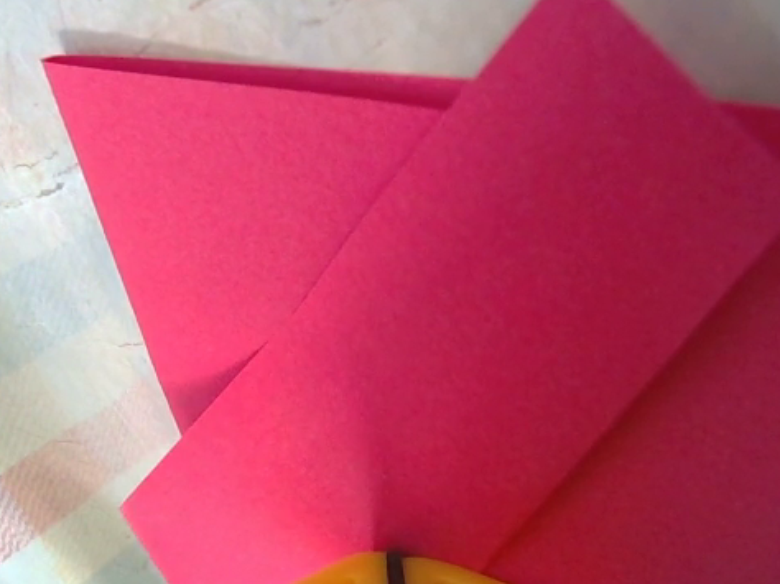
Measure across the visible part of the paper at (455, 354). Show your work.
Real size ~ 3.0 cm
Endpoints: (339, 253), (576, 460)
Apparent size = sqrt((576 - 339)**2 + (460 - 253)**2) = 315 px
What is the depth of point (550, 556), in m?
0.07
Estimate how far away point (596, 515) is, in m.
0.06
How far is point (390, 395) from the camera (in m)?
0.07
